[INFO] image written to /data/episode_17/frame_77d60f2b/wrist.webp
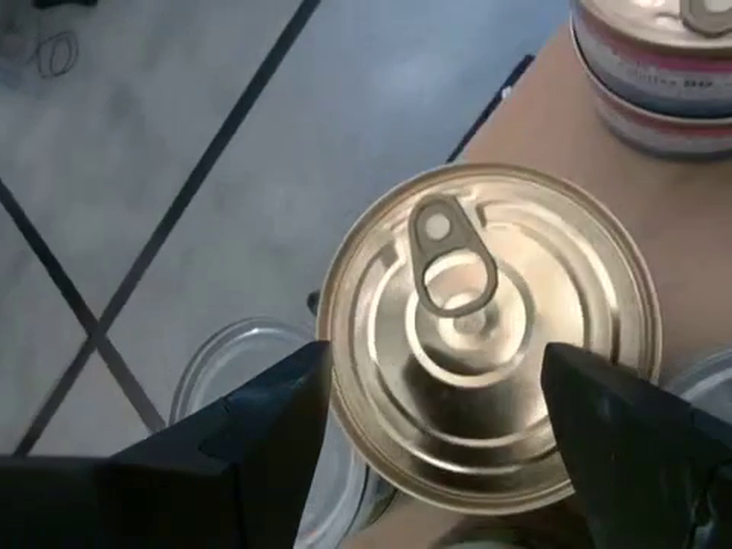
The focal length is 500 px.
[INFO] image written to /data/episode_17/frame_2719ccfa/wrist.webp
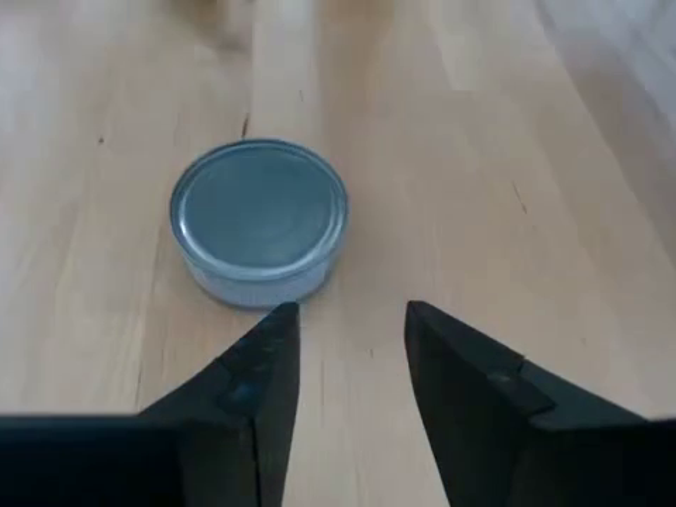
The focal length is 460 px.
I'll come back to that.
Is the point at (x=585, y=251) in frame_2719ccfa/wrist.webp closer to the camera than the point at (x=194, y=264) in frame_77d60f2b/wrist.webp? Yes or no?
yes

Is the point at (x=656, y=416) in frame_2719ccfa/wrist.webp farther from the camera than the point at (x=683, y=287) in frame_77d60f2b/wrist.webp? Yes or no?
yes

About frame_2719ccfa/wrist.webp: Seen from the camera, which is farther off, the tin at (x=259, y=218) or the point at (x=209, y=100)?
the point at (x=209, y=100)

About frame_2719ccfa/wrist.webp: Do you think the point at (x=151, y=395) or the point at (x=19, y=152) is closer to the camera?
the point at (x=151, y=395)

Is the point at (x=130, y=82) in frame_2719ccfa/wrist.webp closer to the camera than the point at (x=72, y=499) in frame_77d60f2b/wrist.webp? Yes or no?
no

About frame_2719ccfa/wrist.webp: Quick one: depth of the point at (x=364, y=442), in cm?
approximately 20 cm

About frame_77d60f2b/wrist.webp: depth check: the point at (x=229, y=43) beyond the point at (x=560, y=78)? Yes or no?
yes

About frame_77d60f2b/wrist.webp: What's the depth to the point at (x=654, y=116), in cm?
approximately 14 cm

